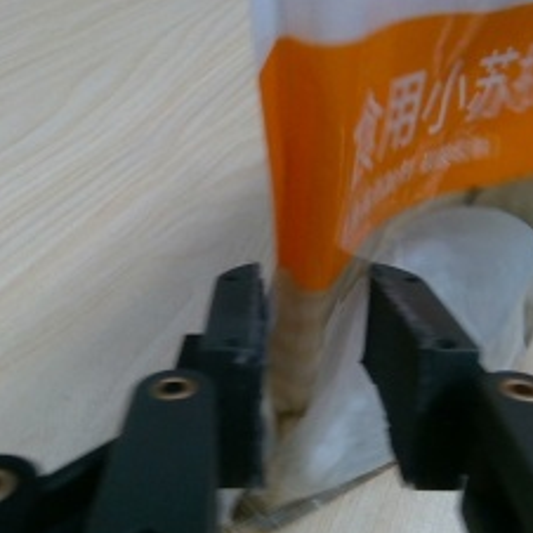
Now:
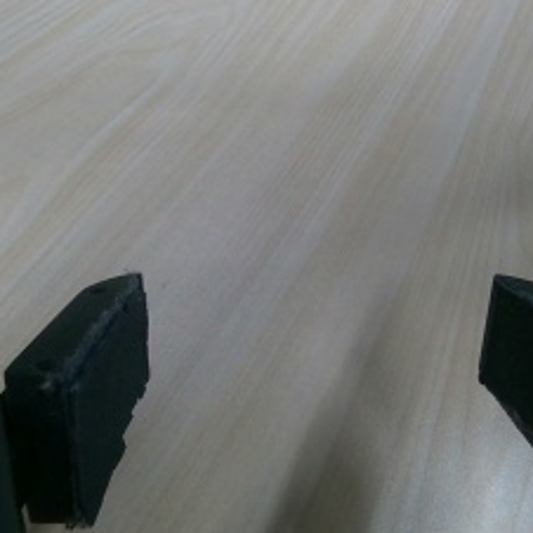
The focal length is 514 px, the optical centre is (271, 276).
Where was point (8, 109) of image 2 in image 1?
[32, 330]
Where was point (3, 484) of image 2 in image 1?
on the gripper
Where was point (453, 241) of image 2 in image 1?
hidden
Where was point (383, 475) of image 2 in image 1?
out of view
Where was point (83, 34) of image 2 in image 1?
[114, 231]
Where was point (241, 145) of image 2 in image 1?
hidden
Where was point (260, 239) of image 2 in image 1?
[307, 519]
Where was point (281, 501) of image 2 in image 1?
out of view
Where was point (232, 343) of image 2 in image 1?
out of view
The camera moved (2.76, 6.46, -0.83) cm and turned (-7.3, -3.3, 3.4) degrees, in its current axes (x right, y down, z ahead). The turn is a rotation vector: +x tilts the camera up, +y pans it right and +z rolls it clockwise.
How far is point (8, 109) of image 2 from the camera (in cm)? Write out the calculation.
In image 1: (32, 330)
Lens distortion: small
Without the rotation = (32, 330) rotated by (7.3, 3.3, -3.4) degrees = (70, 277)
Disparity in y = 277 − 109 = 168 px
Pixels from centre = 277 − 276 = 1 px
Depth = (focal length × move down − pixels from centre × move ahead) / disparity = (514 × 6.46 − 1 × (-0.83)) / 168 = (3320.44 − (-0.83)) / 168 = 3321.27 / 168 = 19.8 cm
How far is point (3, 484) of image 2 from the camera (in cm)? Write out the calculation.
In image 1: it moves with the camera, so can't triangulate
Depth ≈ 5.6 cm
